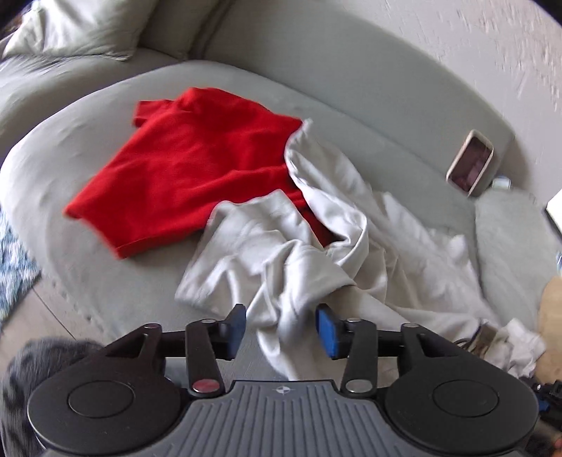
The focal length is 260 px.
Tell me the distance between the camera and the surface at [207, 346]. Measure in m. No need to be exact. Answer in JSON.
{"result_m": 0.08}
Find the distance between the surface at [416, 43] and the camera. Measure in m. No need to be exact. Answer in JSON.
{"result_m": 0.48}
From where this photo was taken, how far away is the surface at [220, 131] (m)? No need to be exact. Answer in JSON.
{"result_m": 0.29}
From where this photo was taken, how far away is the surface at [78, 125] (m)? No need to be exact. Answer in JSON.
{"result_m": 0.25}
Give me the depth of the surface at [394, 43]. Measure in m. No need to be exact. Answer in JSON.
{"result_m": 0.44}
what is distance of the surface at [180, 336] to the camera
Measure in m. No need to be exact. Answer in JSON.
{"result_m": 0.09}
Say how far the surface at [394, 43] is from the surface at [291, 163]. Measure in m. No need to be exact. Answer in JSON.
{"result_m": 0.49}
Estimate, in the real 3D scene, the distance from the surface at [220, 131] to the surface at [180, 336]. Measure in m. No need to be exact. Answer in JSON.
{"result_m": 0.27}
